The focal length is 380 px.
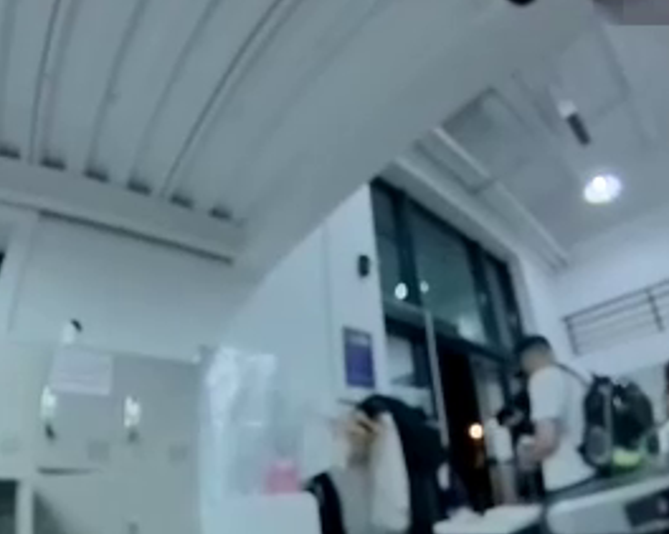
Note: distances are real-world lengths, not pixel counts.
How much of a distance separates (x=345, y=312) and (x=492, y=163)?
11.774 feet

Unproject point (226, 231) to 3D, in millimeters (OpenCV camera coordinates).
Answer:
(-637, -224, 2344)

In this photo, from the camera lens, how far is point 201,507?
46.72 inches

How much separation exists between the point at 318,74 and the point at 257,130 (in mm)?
406

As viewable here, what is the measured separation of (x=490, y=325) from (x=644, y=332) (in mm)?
2778

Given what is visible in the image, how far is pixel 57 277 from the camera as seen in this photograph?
5.718 ft

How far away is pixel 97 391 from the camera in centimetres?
121.1

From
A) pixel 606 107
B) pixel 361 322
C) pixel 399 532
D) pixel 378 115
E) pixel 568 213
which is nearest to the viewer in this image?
pixel 378 115

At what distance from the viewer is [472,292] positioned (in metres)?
5.066

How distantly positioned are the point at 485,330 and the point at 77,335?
4558 millimetres

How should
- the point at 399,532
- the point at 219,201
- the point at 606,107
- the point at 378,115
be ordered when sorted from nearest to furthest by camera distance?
1. the point at 378,115
2. the point at 399,532
3. the point at 219,201
4. the point at 606,107

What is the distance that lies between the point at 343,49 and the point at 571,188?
5264 mm

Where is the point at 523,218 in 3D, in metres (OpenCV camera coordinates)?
(2.828, -0.857, 5.597)

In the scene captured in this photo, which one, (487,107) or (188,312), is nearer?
(188,312)

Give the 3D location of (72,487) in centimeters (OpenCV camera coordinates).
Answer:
(-88.9, 64.2, 99.3)

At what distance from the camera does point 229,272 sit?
2367mm

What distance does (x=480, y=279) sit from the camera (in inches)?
208.75

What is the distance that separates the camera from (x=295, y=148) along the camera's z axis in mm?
1929

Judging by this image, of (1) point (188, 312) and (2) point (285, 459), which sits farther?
(1) point (188, 312)

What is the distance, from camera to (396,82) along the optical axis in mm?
1456

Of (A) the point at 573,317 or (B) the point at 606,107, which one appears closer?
(B) the point at 606,107

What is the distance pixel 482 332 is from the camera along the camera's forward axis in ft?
15.111

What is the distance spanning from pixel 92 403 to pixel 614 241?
7341 millimetres
